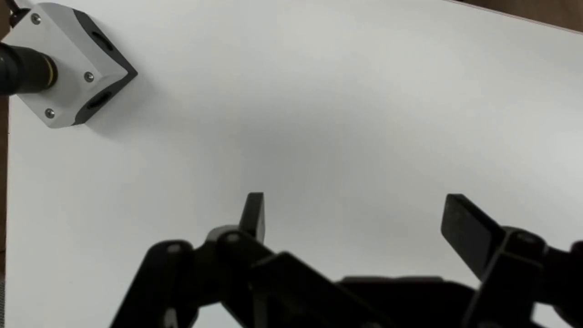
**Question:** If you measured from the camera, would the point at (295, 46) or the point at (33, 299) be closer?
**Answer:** the point at (295, 46)

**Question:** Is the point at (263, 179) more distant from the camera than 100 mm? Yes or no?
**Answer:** yes

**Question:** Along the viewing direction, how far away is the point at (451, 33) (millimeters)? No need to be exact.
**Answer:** 312 mm from the camera.

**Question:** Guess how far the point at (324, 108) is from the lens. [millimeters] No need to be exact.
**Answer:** The camera is 331 mm from the point at (324, 108).

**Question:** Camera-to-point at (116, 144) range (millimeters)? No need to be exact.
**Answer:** 342 mm.

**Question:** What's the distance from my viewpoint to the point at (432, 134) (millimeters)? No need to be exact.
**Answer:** It's roughly 336 mm from the lens.

